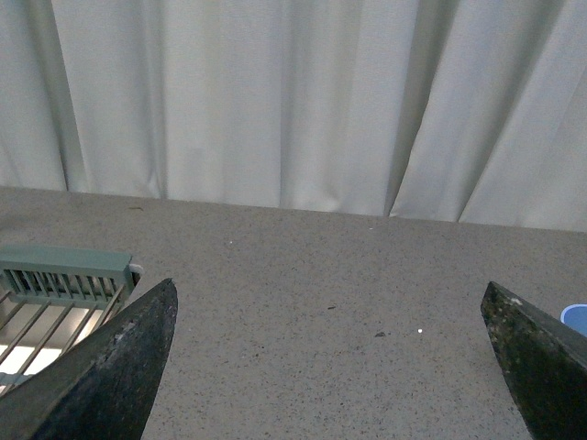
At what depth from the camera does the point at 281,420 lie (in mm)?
344

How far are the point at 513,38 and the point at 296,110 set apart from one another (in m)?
0.32

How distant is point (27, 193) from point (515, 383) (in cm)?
79.8

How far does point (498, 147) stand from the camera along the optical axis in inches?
22.30

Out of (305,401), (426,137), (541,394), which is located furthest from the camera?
(426,137)

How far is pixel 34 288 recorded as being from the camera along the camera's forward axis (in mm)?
508

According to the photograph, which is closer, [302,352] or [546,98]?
[302,352]

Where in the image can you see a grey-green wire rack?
(60, 280)

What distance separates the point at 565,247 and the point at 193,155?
2.135ft

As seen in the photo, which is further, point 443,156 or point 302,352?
point 443,156

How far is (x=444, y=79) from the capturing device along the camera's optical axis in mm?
514

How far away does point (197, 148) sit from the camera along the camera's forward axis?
619 mm

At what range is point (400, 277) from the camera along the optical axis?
20.65 inches

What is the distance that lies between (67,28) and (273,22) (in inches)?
11.58

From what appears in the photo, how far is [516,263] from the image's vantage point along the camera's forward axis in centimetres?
56.9

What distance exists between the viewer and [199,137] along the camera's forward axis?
0.61 metres

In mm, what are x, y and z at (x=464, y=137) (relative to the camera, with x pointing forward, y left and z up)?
(575, -271, 138)

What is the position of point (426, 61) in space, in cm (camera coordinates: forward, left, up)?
(53.1, -19.6, 23.9)
